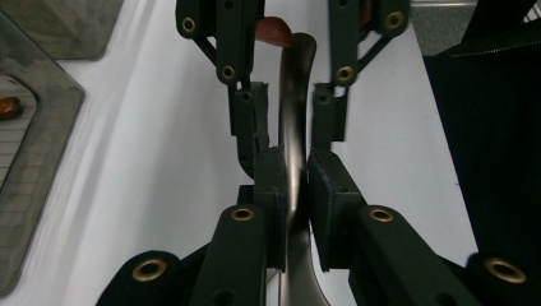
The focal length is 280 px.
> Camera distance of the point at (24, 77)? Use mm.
Approx. 168 millimeters.
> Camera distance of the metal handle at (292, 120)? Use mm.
Approx. 107 millimeters.
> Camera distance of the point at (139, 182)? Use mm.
Approx. 186 millimeters.
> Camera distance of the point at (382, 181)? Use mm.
Approx. 177 millimeters.
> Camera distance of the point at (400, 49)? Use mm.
Approx. 222 millimeters.
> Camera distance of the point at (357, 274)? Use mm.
Approx. 70 millimeters.
